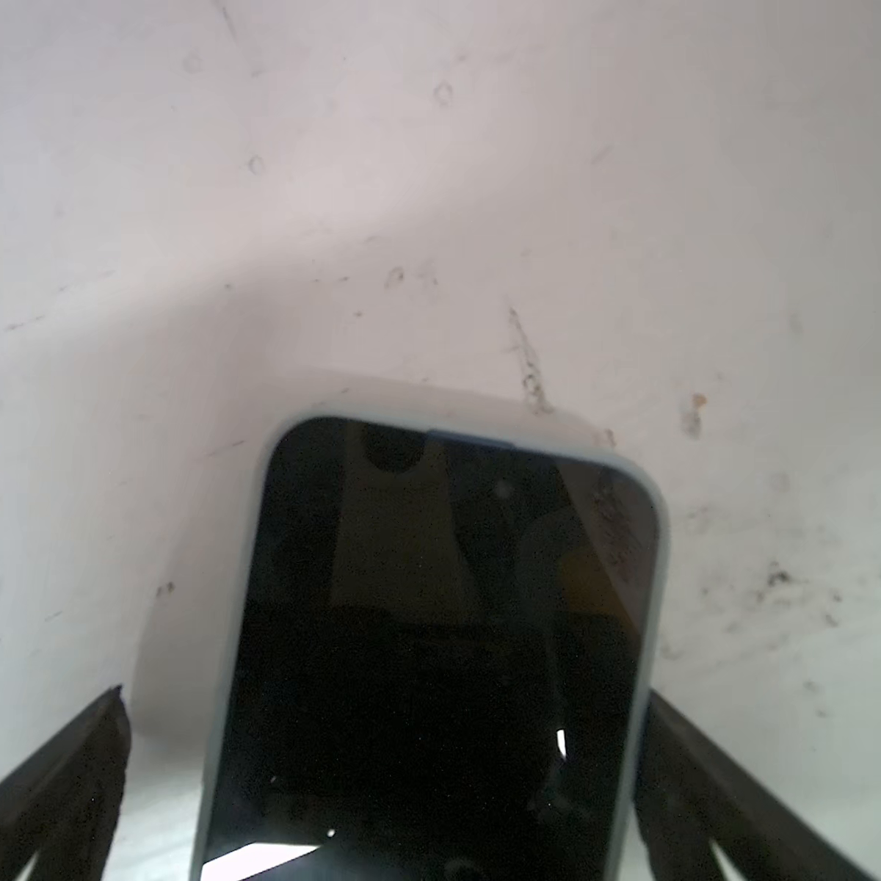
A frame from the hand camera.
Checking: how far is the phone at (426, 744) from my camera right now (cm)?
9.2 cm
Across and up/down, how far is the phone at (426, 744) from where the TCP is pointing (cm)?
right: 0.9 cm, then down: 0.1 cm
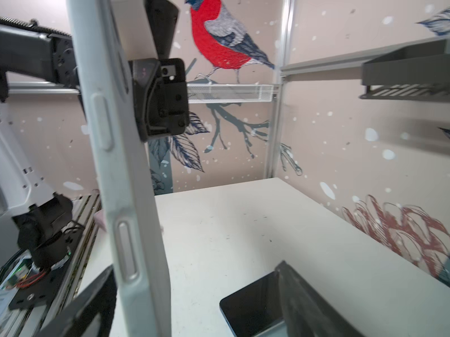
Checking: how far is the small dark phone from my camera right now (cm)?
33.9 cm
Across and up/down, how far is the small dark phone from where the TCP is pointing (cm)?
right: 9.3 cm, then down: 27.3 cm
